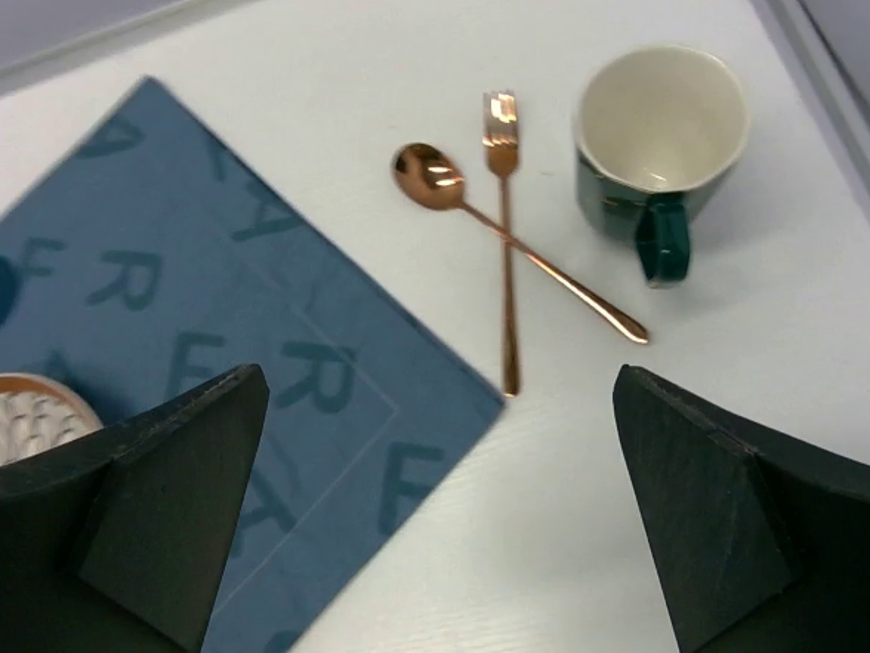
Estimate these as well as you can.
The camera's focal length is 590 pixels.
(1) Along the horizontal axis of the image, is the cup at <663, 120> left or right of the copper fork at <502, 138>? Format: JSON
Solution: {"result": "right"}
(2) To reach the cup at <663, 120>, which way would the copper spoon at <429, 178> need to slide across the image, right or left? Format: JSON
Solution: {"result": "right"}
